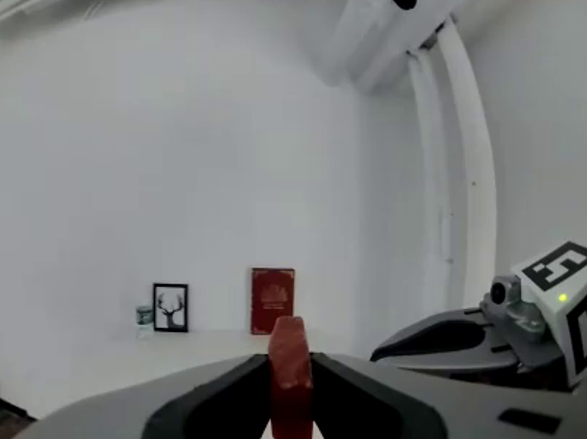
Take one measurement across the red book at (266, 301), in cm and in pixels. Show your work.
True size ≈ 17.4 cm
Opposite edges: (251, 301), (293, 301)
Size in the image = 293 − 251 = 42 px
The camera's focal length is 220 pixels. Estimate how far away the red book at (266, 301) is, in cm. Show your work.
Distance from the camera = focal length × true size / size in the image = 220 × 17.4 / 42 = 91.1 cm
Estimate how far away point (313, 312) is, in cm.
96.0
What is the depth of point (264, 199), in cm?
94.2
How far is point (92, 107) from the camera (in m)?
0.820
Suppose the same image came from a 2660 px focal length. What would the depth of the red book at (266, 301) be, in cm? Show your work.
Distance from the camera = focal length × true size / size in the image = 2660 × 17.4 / 42 = 1102.0 cm
